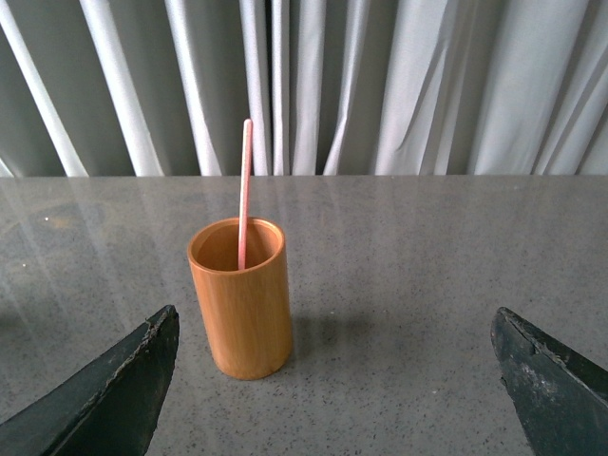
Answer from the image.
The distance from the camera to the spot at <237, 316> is 30.5 centimetres.
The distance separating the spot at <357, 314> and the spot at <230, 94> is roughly 45.1 centimetres.
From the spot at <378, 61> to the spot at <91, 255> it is 52.7 centimetres.
